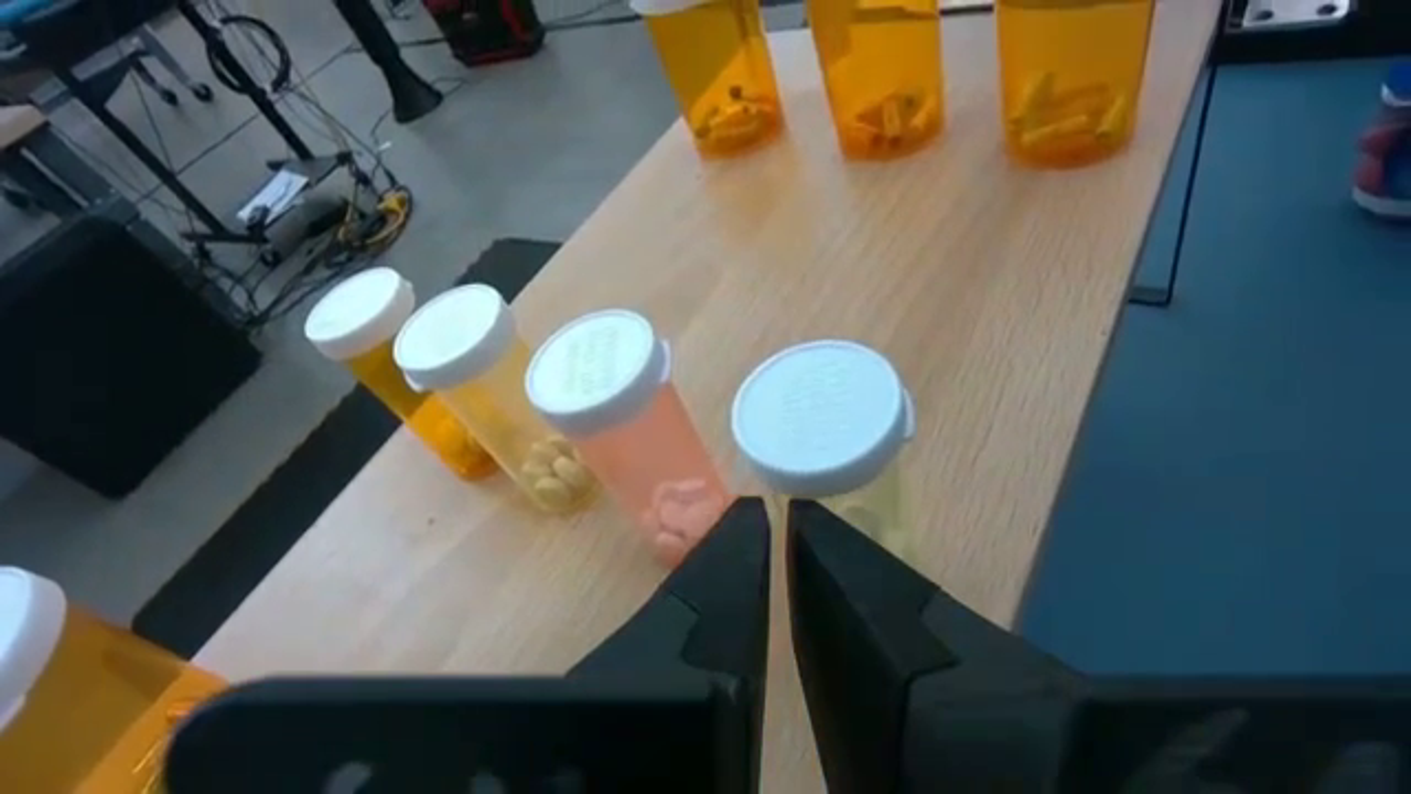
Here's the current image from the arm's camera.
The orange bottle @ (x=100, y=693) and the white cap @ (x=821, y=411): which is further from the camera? The orange bottle.
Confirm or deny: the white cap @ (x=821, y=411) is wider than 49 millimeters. No.
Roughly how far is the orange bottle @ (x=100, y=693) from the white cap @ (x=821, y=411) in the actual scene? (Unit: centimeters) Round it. 15 centimeters.
